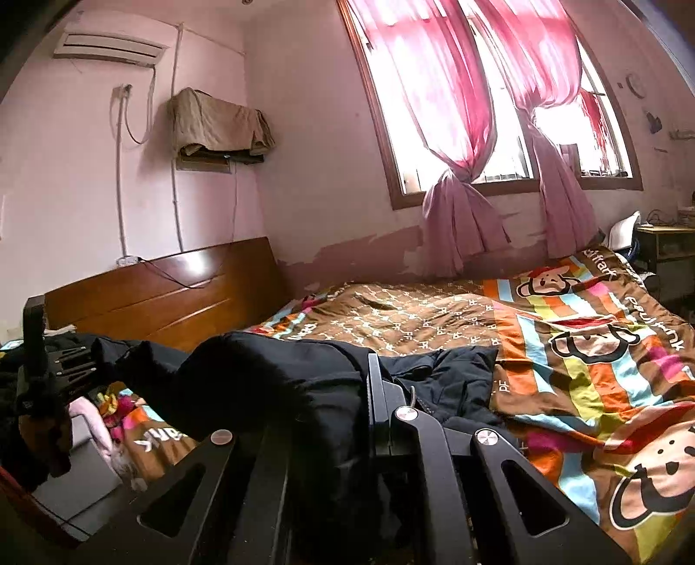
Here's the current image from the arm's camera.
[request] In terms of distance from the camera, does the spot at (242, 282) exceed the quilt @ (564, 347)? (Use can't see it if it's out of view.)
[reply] yes
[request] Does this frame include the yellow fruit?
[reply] no
